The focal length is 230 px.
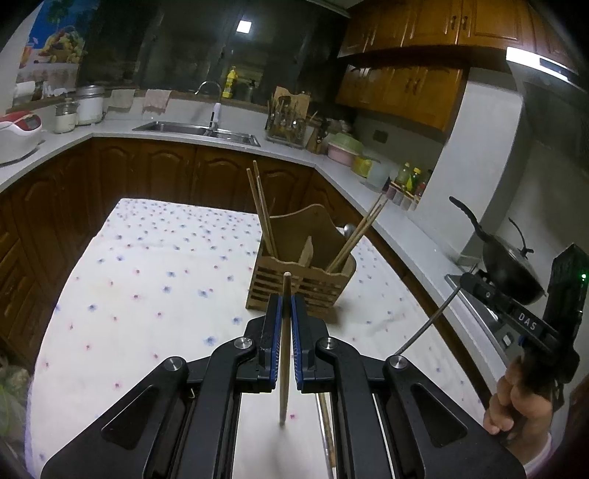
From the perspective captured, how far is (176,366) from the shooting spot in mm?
61

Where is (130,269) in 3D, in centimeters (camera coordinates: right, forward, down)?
(-27.8, 34.3, 5.0)

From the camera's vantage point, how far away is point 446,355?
0.372m

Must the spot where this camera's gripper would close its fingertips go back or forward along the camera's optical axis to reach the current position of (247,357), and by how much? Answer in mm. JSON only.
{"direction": "back", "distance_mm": 58}

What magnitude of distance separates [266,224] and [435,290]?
50.5cm

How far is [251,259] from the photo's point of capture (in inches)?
19.04

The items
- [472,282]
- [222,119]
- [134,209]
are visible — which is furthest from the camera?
[222,119]

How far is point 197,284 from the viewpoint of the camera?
37.7 cm

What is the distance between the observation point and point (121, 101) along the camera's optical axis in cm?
116.9

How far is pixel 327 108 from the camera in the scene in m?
1.754

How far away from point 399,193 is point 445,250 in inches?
17.52

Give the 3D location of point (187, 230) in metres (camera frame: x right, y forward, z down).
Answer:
(-0.223, 0.494, -0.027)

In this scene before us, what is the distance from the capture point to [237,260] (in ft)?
1.537

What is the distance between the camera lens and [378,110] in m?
1.159

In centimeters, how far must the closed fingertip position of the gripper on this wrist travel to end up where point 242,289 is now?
28.7

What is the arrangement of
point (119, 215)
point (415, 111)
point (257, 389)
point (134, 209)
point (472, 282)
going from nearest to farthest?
point (257, 389) → point (472, 282) → point (119, 215) → point (134, 209) → point (415, 111)

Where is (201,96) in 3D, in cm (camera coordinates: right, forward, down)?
(-61.4, 136.8, -109.1)

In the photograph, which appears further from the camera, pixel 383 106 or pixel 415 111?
pixel 383 106

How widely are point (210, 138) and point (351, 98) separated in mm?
1096

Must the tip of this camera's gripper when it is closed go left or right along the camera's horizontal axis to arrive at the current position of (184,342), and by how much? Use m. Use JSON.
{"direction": "left", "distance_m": 0.140}

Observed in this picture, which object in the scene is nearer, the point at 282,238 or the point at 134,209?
the point at 282,238

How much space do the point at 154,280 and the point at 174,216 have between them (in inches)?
8.95

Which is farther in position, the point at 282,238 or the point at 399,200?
the point at 399,200

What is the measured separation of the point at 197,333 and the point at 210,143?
109.8 cm

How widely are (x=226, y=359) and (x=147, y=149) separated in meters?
1.358

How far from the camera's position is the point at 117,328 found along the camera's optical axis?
0.248 meters

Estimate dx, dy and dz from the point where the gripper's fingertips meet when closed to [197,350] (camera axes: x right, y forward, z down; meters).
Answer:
(-0.120, 0.145, 0.117)
